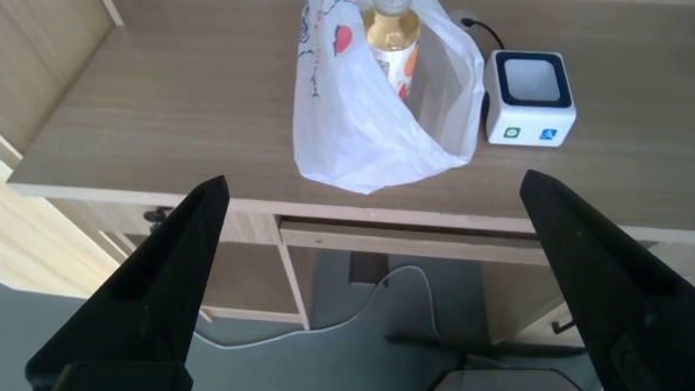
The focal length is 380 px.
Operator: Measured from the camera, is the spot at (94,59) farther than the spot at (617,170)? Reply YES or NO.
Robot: YES
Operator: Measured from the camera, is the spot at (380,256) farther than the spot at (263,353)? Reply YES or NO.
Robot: YES
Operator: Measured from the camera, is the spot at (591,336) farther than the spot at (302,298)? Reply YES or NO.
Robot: NO
